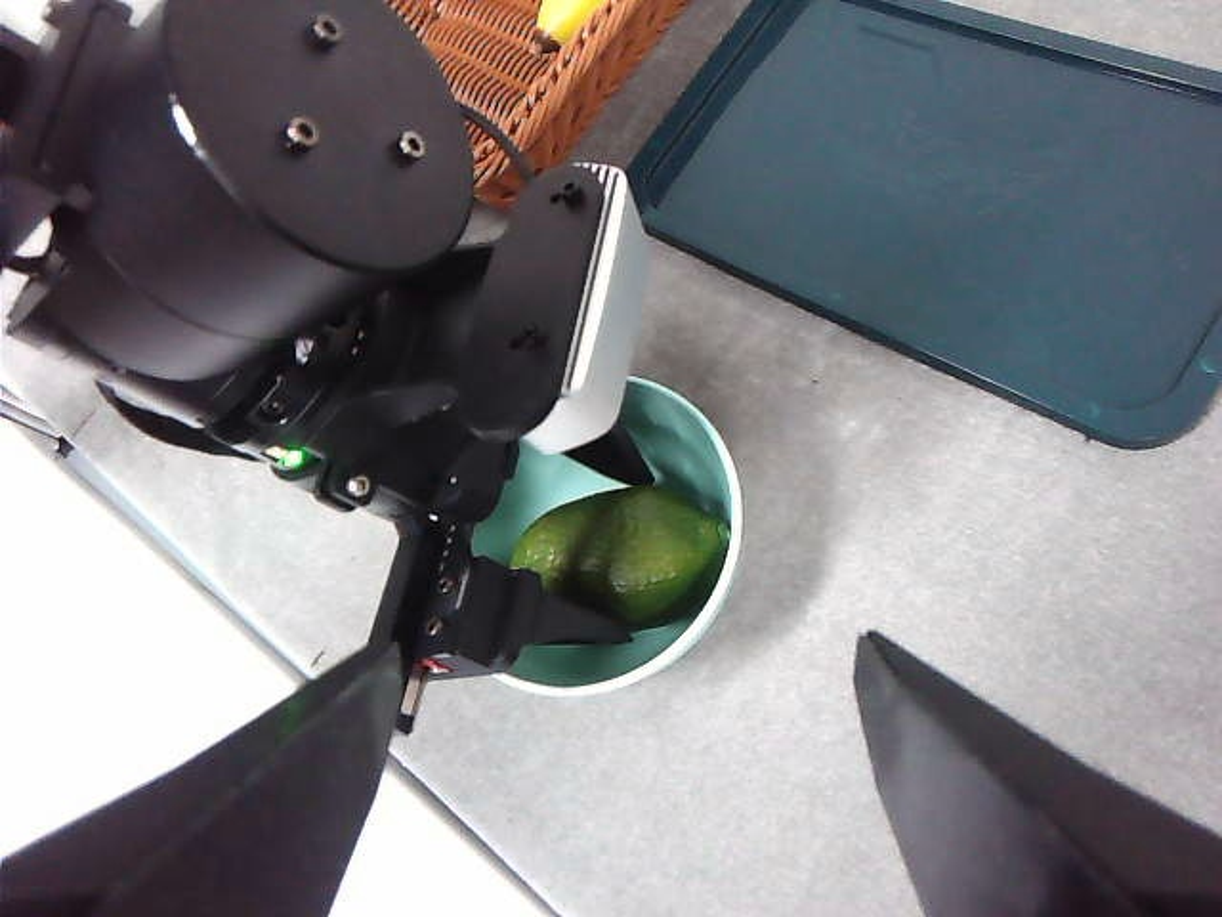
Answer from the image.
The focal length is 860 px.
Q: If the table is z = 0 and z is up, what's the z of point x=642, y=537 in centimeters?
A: ~5.0 cm
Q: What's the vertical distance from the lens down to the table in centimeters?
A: ~33.2 cm
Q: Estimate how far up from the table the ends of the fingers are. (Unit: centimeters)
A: ~21.2 cm
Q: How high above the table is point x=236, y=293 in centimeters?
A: ~22.7 cm
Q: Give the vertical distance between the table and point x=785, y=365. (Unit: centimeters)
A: ~0.0 cm
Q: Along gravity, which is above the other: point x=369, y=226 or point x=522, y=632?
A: Point x=369, y=226
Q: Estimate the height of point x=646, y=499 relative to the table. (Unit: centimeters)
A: ~4.5 cm
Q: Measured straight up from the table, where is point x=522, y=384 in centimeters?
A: ~18.0 cm
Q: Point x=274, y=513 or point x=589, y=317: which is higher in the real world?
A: Point x=589, y=317
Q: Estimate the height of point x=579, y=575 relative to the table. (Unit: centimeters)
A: ~5.0 cm
